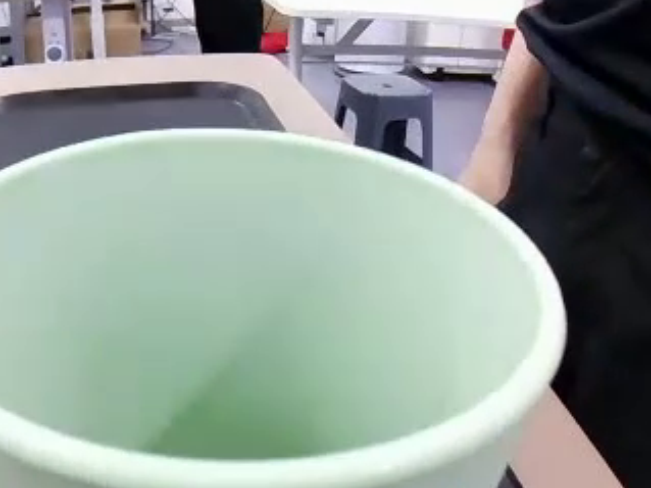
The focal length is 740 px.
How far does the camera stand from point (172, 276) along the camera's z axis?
118 mm

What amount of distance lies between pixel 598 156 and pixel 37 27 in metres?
3.13

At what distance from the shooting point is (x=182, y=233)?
11.7 centimetres

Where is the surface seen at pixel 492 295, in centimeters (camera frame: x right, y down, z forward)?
(2.3, 0.6, 9.8)

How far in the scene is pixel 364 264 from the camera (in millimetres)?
116

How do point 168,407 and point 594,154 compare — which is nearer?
point 168,407

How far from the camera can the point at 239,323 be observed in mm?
125

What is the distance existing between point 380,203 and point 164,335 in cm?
4.3

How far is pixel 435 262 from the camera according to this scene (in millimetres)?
108

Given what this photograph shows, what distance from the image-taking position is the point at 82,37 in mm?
3046

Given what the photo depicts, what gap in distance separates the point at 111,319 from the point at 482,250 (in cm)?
5.9

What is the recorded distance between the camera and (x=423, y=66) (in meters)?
4.04

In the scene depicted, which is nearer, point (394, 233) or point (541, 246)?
point (394, 233)

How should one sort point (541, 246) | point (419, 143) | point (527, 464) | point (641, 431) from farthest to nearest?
point (419, 143) > point (541, 246) > point (641, 431) > point (527, 464)

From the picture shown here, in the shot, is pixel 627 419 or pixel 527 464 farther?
pixel 627 419

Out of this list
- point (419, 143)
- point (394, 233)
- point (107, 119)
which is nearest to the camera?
point (394, 233)

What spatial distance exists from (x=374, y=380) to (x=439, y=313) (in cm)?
1.9

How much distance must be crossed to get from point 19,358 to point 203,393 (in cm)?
3.8

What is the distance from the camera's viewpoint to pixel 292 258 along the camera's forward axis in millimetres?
120

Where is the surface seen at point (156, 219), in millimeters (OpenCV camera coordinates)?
(-27, -4, 114)

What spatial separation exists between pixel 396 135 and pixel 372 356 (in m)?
2.38

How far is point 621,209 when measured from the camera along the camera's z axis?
1.282 ft

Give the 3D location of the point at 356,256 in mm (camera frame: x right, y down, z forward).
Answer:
(5, 2, 116)
